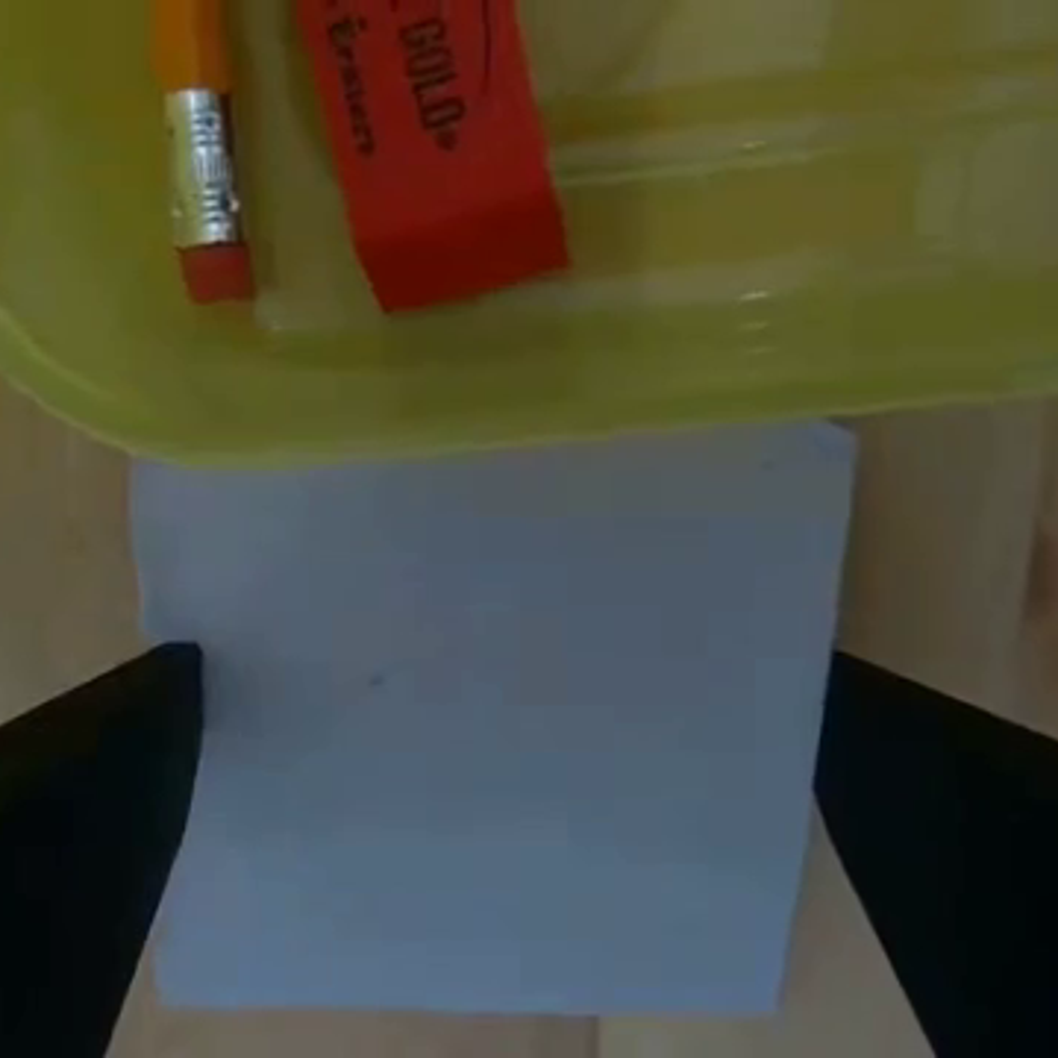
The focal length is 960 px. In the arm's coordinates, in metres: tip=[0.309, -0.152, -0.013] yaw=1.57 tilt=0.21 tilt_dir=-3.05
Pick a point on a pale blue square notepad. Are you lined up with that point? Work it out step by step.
Pale blue square notepad: at (515, 630)
Going straight down, the gripper lands at: (521, 704)
Gap right in the picture: about -0.001 m
Gap up in the picture: about 0.010 m
Picture right, in the arm's axes = (cos(yaw), sin(yaw)) = (cos(1.57), sin(1.57)) = (0.001, 1.000)
Picture up, in the arm's axes = (-sin(yaw), cos(yaw)) = (-1.000, 0.001)
Move = gap right * picture right + gap up * picture up = -0.001 * (0.001, 1.000) + 0.010 * (-1.000, 0.001) = (-0.010, -0.001) m
Target = tip + move = (0.309, -0.152) + (-0.010, -0.001) = (0.299, -0.153) m
Length of the move = sqrt((-0.010)^2 + (-0.001)^2) = 0.010 m
Lined up (within 0.02 m)? 0.010 < 0.02, so yes
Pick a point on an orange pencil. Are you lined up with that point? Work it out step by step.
Orange pencil: at (195, 116)
Going straight down, the gripper lands at: (521, 704)
Gap right in the picture: about -0.032 m
Gap up in the picture: about 0.061 m
Picture right, in the arm's axes = (cos(yaw), sin(yaw)) = (cos(1.57), sin(1.57)) = (0.001, 1.000)
Picture up, in the arm's axes = (-sin(yaw), cos(yaw)) = (-1.000, 0.001)
Move = gap right * picture right + gap up * picture up = -0.032 * (0.001, 1.000) + 0.061 * (-1.000, 0.001) = (-0.061, -0.032) m
Target = tip + move = (0.309, -0.152) + (-0.061, -0.032) = (0.248, -0.184) m
Length of the move = sqrt((-0.061)^2 + (-0.032)^2) = 0.069 m
Lined up (within 0.02 m)? 0.069 >= 0.02, so no
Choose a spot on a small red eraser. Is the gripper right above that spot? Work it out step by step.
Small red eraser: at (415, 60)
Going straight down, the gripper lands at: (521, 704)
Gap right in the picture: about -0.011 m
Gap up in the picture: about 0.065 m
Picture right, in the arm's axes = (cos(yaw), sin(yaw)) = (cos(1.57), sin(1.57)) = (0.001, 1.000)
Picture up, in the arm's axes = (-sin(yaw), cos(yaw)) = (-1.000, 0.001)
Move = gap right * picture right + gap up * picture up = -0.011 * (0.001, 1.000) + 0.065 * (-1.000, 0.001) = (-0.065, -0.011) m
Target = tip + move = (0.309, -0.152) + (-0.065, -0.011) = (0.244, -0.163) m
Length of the move = sqrt((-0.065)^2 + (-0.011)^2) = 0.066 m
Lined up (within 0.02 m)? 0.066 >= 0.02, so no
